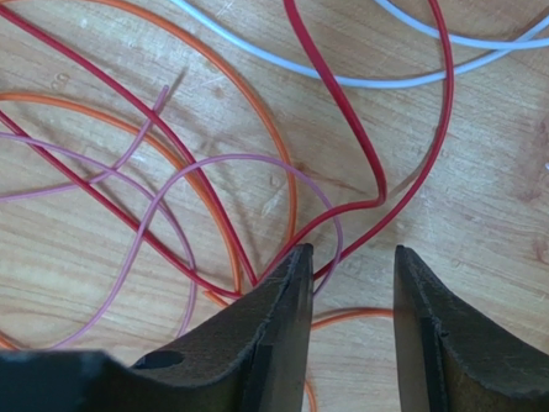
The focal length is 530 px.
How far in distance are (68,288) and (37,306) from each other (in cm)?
1.2

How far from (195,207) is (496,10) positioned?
96mm

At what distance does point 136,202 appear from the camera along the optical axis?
0.509 ft

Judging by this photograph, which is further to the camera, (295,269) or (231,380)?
(295,269)

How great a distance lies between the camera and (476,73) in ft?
0.44

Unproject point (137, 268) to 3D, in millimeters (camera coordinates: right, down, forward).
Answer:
(-39, 18, 163)

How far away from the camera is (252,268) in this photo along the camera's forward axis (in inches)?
6.28

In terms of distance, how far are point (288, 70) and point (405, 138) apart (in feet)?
0.12

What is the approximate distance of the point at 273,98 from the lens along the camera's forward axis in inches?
5.51

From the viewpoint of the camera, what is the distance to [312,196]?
150mm

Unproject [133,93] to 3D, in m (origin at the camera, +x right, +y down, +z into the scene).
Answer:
(-0.035, -0.029, 0.143)

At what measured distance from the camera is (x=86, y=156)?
150 mm

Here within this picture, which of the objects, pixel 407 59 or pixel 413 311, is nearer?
pixel 413 311

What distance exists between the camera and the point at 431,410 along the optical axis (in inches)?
2.82

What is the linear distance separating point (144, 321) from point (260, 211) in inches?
2.04

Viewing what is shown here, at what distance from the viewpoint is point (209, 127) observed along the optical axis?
0.14m

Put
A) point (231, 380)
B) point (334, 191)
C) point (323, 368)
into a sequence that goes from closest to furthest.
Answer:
point (231, 380), point (334, 191), point (323, 368)

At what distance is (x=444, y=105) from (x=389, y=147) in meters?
0.02

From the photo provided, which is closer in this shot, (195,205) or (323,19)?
(323,19)

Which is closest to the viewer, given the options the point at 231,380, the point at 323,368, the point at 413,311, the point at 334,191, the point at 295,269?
the point at 231,380

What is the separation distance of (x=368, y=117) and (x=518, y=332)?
0.09m

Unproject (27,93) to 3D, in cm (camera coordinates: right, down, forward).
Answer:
(-6.2, -2.9, 14.5)

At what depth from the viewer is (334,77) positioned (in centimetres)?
13.6
